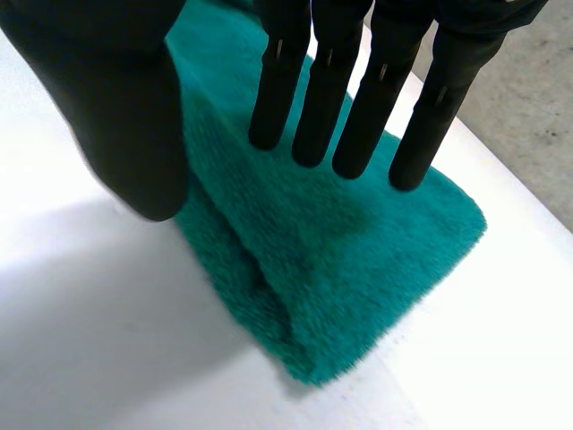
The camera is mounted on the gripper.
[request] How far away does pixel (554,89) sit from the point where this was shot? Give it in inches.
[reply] 20.5in
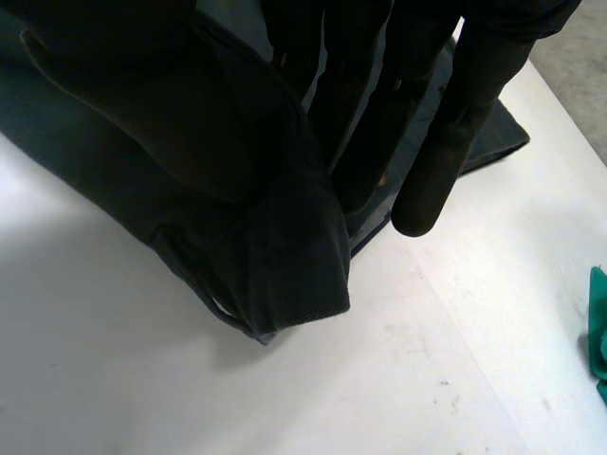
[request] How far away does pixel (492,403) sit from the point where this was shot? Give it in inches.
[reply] 8.4in
